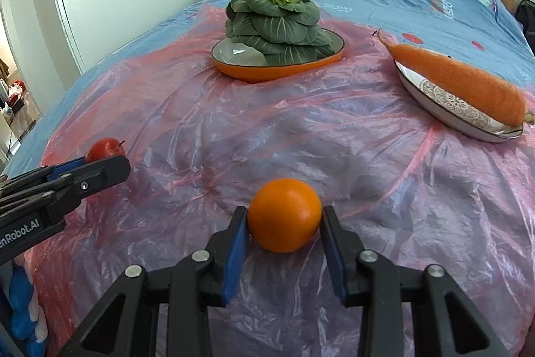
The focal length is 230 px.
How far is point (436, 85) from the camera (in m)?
0.206
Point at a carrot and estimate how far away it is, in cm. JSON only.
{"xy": [422, 60], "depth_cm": 20.5}
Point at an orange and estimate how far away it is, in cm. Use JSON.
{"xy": [285, 211], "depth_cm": 10.2}
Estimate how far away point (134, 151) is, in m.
0.168
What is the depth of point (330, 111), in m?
0.182
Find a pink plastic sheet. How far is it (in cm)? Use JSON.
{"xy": [212, 136], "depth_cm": 17.3}
